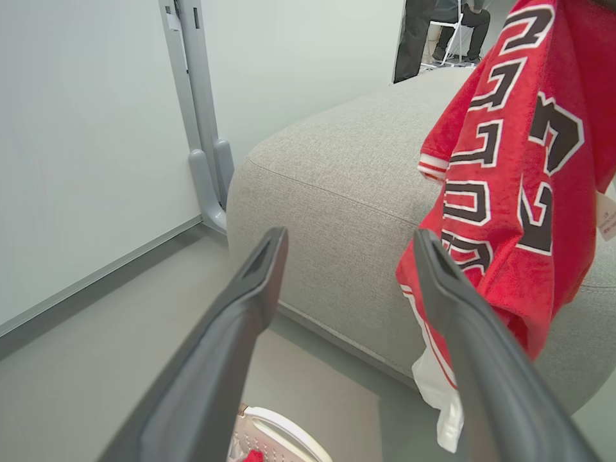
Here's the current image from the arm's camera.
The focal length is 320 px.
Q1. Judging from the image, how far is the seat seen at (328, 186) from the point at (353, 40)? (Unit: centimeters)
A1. Roughly 83 centimeters in a straight line.

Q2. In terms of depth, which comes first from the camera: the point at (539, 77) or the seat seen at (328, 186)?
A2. Going with the point at (539, 77).

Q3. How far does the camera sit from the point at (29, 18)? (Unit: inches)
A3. It's about 16 inches away.

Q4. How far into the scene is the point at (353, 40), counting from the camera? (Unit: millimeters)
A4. It's about 988 millimeters away.

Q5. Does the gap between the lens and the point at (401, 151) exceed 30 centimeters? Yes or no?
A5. yes

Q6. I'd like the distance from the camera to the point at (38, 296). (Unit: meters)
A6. I'd say 0.55 meters.

